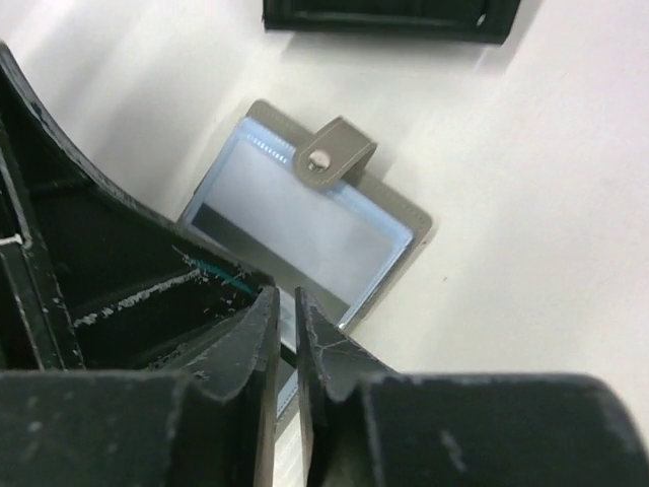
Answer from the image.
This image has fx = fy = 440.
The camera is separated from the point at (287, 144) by 8.7 inches.
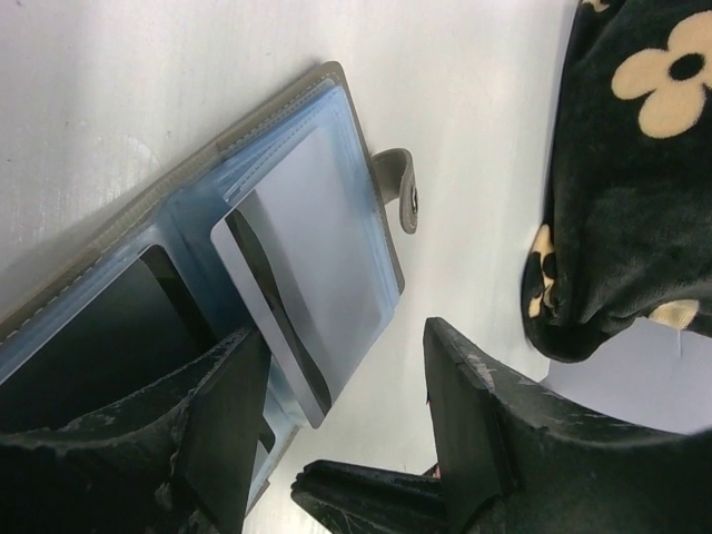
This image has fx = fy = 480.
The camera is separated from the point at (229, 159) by 4.8 inches.
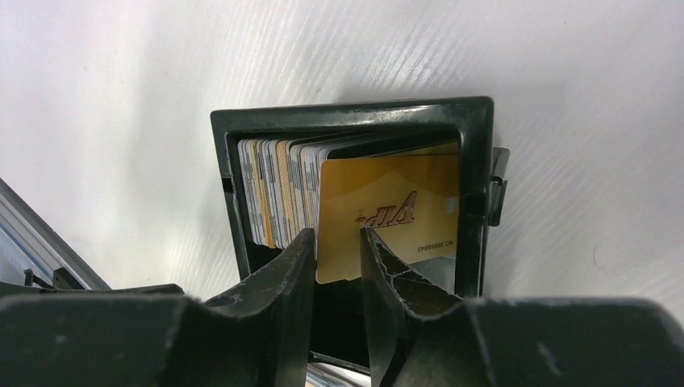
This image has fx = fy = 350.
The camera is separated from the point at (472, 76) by 6.8 inches.
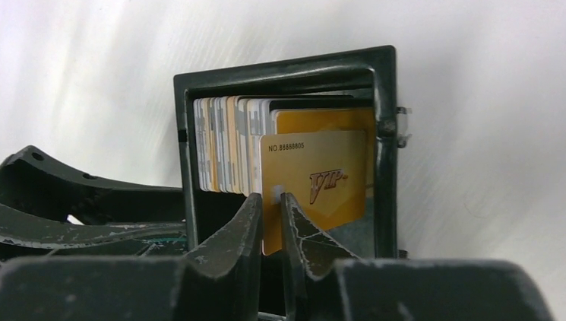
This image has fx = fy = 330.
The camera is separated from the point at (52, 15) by 12.9 inches.
